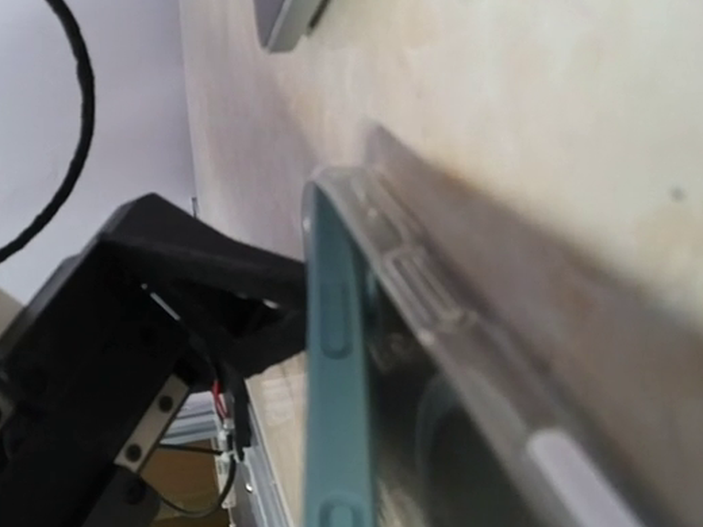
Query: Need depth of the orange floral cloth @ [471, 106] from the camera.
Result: Can't see any orange floral cloth
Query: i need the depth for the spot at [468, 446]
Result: 10.7 cm
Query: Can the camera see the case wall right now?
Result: Yes
